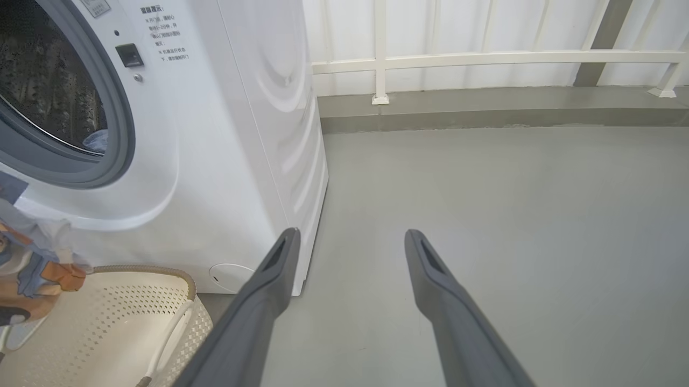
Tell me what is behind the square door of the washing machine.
The door is round, not square; the inside looks dark
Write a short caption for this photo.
A gripper reaches over a grey floor beside a white front-loading washing machine and a laundry basket.
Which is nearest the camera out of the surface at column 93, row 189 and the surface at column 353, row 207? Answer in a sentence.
It's the surface at column 93, row 189.
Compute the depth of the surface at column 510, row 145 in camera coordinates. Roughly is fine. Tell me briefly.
Somewhere near 87 cm.
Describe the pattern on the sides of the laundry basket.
Rows of small holes
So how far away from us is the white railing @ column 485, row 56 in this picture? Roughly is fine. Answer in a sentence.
I'd say 94 cm.
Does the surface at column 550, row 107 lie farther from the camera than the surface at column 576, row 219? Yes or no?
yes
